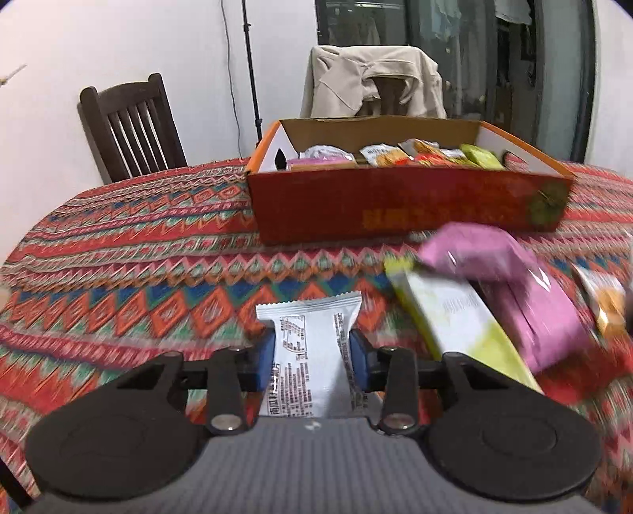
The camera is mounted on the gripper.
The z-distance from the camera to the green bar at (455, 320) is 6 in.
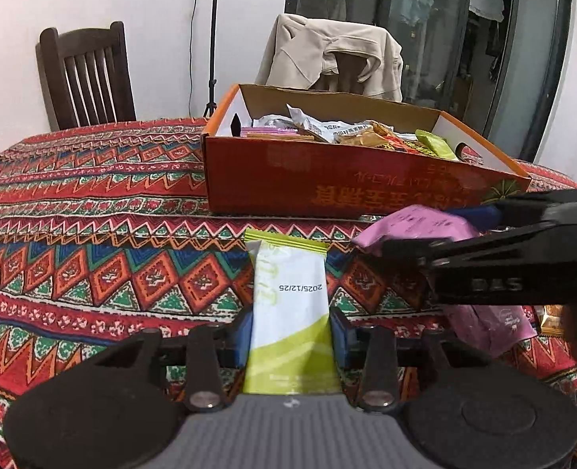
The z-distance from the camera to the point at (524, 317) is 5 in.
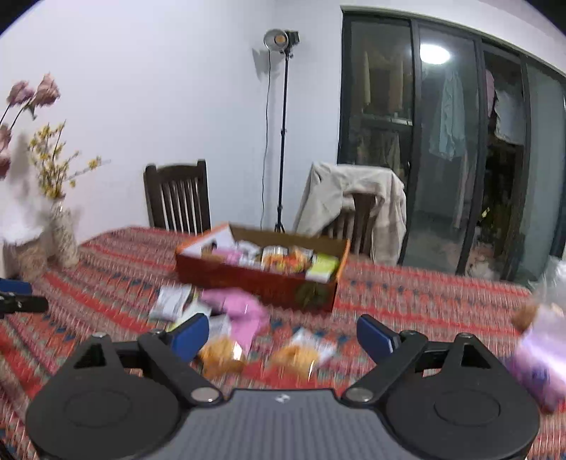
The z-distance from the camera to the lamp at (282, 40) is 54 in.
